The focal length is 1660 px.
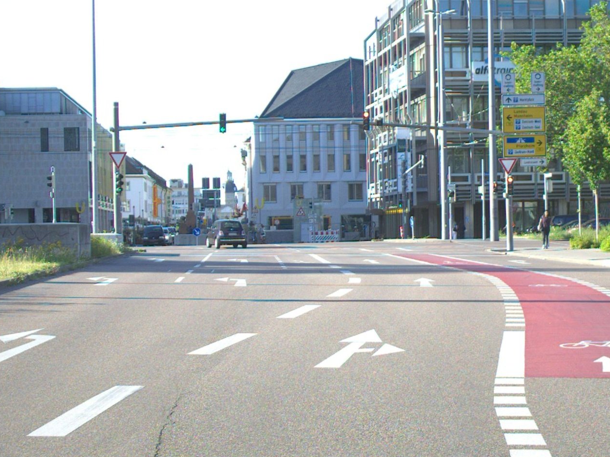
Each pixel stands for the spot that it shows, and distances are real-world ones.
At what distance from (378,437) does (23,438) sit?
232 cm

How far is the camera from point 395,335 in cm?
1904

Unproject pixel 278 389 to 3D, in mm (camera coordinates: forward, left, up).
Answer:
(13633, 219, -1318)

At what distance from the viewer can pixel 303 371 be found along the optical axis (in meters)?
15.0

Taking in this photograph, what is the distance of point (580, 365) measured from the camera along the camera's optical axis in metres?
15.6

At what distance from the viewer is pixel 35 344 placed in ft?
58.2

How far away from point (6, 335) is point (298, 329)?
139 inches

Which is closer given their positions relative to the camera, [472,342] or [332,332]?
[472,342]

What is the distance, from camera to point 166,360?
16.1 metres

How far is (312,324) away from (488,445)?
34.4 feet

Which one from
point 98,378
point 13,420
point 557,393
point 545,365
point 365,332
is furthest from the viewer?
point 365,332

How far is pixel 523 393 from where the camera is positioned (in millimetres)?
13343

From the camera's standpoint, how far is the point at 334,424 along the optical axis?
11572mm

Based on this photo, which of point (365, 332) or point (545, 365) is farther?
point (365, 332)

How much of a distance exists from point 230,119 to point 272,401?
2270 inches

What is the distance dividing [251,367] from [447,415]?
12.1ft

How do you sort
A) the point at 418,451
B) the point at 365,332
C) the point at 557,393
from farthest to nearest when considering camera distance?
the point at 365,332 > the point at 557,393 > the point at 418,451

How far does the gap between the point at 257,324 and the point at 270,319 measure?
41.8 inches

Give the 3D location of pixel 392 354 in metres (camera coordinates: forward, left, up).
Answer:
(16.67, -0.88, -1.26)

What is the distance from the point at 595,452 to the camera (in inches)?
407

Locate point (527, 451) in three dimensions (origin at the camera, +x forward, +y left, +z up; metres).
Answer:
(10.37, -1.40, -1.40)

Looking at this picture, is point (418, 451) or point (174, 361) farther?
point (174, 361)

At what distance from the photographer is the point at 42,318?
21.7 meters
